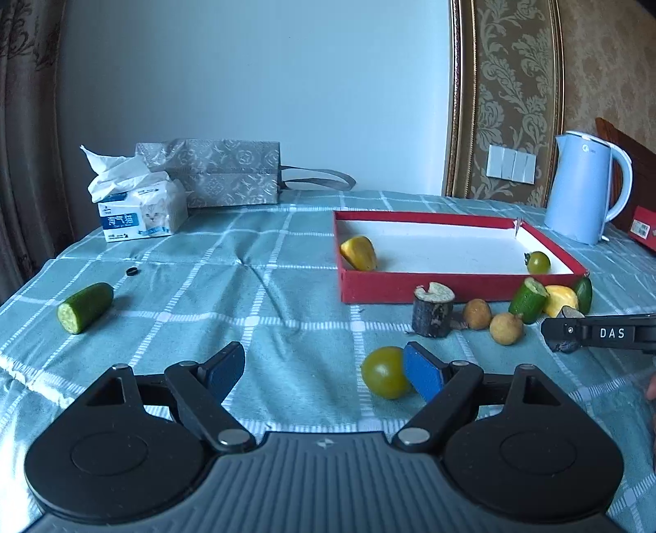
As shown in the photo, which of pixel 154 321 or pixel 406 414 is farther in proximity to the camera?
pixel 154 321

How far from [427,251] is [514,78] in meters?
0.68

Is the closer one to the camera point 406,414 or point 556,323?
point 406,414

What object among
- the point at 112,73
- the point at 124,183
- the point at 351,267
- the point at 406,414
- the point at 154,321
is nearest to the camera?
the point at 406,414

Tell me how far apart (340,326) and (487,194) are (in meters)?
0.72

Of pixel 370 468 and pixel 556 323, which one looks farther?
pixel 556 323

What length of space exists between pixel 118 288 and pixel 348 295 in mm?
257

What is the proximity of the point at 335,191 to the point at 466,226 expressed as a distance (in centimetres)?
31.5

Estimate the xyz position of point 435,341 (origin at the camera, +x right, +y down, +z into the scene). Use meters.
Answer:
(0.091, 0.056, 0.239)

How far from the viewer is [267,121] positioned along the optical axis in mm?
752

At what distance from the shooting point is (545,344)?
0.746 ft

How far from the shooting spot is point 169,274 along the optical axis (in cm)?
32.6

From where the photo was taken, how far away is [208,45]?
63.9 cm

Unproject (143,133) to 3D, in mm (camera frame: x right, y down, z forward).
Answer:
(-551, -423, 742)

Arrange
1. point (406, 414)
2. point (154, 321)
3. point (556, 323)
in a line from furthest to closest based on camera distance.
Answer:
point (154, 321), point (556, 323), point (406, 414)

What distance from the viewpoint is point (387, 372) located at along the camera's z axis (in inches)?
6.92

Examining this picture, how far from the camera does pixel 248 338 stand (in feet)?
0.79

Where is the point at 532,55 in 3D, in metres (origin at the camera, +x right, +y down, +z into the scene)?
(0.600, -0.629, 0.561)

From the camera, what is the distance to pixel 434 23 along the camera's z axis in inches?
23.64

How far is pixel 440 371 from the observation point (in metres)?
0.10

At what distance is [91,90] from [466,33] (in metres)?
1.14

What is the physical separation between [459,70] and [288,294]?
719mm

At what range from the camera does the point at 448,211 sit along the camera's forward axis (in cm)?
57.9
